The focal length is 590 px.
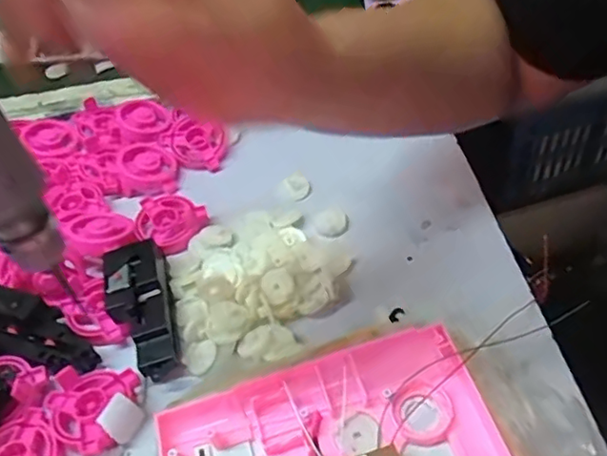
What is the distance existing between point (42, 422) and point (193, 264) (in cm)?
13.9

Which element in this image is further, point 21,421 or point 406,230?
point 406,230

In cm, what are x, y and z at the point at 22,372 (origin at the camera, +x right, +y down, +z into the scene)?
(-18.1, 9.3, 38.1)

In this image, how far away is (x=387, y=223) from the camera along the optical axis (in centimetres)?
44.0

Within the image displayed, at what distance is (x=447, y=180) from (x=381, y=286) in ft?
0.350

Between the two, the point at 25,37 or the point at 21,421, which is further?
the point at 25,37

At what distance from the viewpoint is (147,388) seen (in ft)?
1.214

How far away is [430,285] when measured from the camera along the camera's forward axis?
0.399 metres

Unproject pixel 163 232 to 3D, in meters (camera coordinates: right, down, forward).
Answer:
(-0.104, 0.003, 0.441)

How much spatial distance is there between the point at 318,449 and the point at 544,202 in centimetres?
84.0

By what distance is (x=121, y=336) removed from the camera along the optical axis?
0.394 meters

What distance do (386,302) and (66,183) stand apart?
11.07 inches

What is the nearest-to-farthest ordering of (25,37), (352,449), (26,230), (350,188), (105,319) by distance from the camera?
(26,230) < (352,449) < (105,319) < (350,188) < (25,37)

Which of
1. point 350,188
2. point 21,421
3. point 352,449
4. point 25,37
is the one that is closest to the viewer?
point 352,449

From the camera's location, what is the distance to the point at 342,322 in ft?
1.276

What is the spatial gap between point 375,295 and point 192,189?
0.600ft

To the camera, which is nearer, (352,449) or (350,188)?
(352,449)

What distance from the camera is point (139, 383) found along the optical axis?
368 millimetres

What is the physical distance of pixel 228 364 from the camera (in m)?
0.368

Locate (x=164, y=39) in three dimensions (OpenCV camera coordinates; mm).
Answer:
(-42, -56, 178)

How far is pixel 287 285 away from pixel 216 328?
2.13 inches

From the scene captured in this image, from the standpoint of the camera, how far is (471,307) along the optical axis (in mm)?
379

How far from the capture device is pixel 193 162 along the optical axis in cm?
49.8
